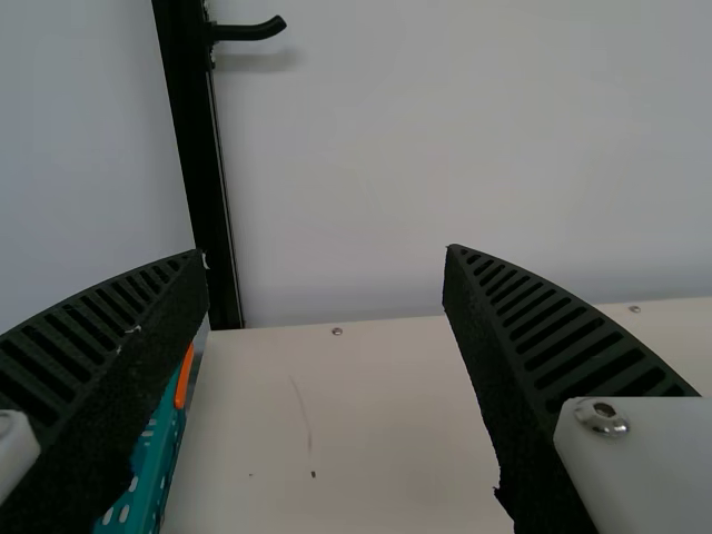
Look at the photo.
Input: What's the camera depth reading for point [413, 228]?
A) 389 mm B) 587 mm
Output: B
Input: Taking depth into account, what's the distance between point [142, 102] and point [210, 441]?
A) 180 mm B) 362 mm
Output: B
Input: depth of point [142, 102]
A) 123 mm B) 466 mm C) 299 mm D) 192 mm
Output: B
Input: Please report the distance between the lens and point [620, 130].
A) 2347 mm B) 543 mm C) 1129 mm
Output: B
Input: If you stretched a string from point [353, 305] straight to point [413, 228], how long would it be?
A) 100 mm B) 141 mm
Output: B
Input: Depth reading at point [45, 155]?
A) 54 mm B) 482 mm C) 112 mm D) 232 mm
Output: B
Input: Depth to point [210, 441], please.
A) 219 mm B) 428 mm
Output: B
